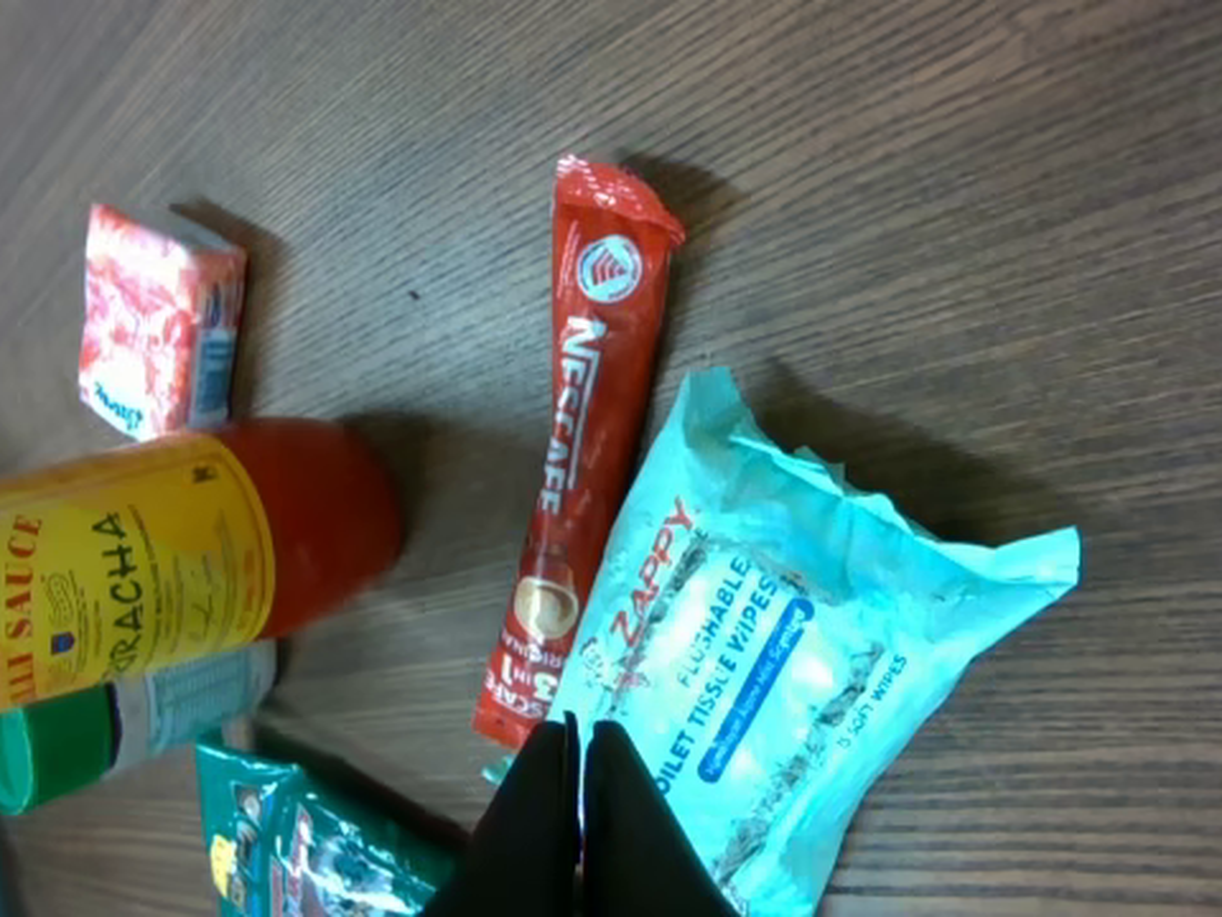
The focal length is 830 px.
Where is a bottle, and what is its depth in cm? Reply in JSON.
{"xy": [19, 589], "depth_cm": 16.4}
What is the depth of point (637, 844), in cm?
6.4
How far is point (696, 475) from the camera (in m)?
0.156
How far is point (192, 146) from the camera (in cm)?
27.9
